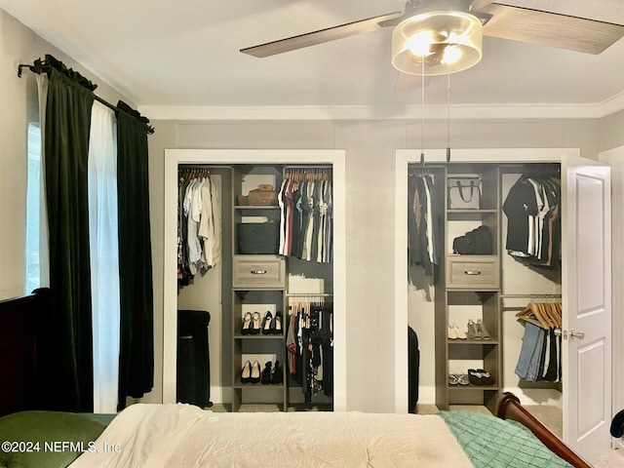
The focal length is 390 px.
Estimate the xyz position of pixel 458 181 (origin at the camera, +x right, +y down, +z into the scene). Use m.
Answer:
(1.30, -0.46, 3.48)

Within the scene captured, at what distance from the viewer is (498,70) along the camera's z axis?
7.02 ft

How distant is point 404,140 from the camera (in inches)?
110

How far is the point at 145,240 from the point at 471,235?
8.36ft

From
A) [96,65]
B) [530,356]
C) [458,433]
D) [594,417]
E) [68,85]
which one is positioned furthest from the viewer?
[530,356]

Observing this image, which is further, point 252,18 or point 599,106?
point 599,106

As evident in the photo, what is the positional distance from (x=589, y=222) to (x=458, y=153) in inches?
36.0

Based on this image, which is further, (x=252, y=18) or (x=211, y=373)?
(x=211, y=373)

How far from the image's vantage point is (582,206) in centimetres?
245

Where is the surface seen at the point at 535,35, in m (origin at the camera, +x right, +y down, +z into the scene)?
(0.67, -0.59, 1.17)

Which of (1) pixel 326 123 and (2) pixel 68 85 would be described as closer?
(2) pixel 68 85

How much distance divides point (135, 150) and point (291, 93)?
41.3 inches

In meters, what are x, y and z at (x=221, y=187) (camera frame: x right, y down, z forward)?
(-0.81, -0.42, 3.54)

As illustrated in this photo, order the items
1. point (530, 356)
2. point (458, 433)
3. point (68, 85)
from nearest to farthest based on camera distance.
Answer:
point (458, 433) → point (68, 85) → point (530, 356)

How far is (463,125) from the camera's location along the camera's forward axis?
277cm

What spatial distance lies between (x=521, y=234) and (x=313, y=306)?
1810 mm

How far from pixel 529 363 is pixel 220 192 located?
298 cm

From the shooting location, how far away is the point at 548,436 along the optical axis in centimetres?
148

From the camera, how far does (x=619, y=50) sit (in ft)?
6.24

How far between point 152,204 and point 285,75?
1331 mm

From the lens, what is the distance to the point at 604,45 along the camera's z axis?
1.17 m

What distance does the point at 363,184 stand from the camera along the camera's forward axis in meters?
2.78

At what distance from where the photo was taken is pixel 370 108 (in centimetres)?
276
